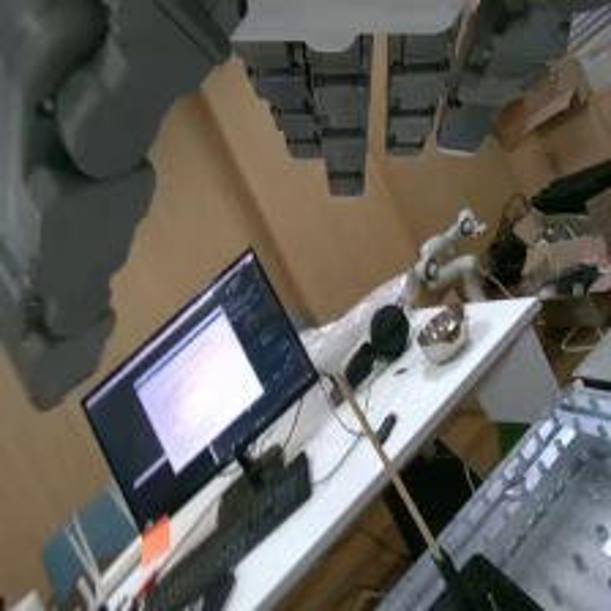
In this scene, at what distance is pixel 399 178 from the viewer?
2963 millimetres

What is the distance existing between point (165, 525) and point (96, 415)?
0.913 feet

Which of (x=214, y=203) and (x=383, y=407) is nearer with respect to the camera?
(x=383, y=407)

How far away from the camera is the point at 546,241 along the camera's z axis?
236.0 cm

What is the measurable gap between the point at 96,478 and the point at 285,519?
7.478ft

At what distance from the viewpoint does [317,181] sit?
2609 millimetres

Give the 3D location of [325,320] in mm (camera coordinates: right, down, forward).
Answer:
(113, 84, 2579)

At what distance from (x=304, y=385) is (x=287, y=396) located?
0.05 m

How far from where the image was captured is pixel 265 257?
273.1 cm

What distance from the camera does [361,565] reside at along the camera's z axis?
1.65m

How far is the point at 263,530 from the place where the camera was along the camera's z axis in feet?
2.45

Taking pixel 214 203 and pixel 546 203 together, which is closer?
pixel 546 203

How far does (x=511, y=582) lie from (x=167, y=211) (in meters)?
2.72

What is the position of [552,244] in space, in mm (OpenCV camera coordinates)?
(1489, -278, 2275)

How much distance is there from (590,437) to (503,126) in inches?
126.32

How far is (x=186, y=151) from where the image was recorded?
2674mm

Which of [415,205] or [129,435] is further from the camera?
[415,205]

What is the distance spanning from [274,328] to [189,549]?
0.48 metres

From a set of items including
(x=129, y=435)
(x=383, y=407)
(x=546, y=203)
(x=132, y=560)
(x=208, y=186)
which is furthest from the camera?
(x=208, y=186)

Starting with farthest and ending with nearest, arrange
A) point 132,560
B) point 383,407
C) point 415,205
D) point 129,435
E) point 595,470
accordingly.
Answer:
point 415,205 → point 132,560 → point 129,435 → point 383,407 → point 595,470

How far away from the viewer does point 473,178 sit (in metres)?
3.05

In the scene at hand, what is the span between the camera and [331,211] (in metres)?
2.61

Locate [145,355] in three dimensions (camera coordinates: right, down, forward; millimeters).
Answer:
(-432, 103, 985)
